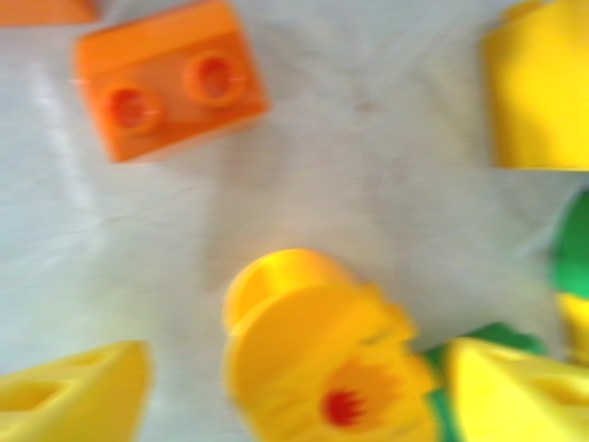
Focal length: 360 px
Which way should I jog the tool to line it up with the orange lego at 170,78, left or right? left
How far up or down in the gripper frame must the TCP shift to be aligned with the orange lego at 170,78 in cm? 6.7 up
